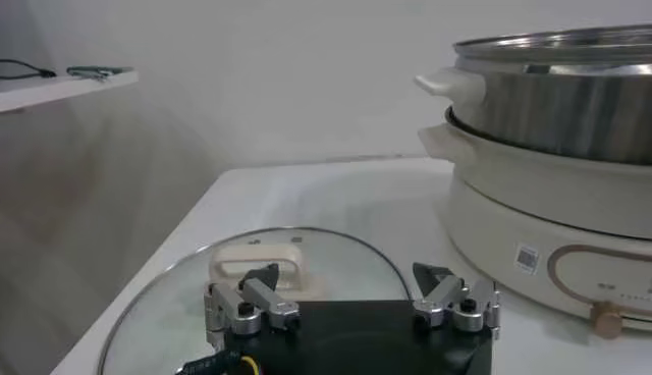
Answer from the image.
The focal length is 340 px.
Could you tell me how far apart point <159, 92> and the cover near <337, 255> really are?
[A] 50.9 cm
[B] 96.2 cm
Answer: [A] 50.9 cm
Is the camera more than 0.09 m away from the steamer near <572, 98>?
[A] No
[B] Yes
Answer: [B] Yes
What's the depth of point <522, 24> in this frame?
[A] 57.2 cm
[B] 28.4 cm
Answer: [A] 57.2 cm
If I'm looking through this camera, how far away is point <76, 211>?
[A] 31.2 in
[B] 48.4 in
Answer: [A] 31.2 in
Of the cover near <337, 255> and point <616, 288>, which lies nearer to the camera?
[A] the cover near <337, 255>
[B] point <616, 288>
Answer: [B] point <616, 288>
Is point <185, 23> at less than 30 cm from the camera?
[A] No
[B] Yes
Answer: [A] No
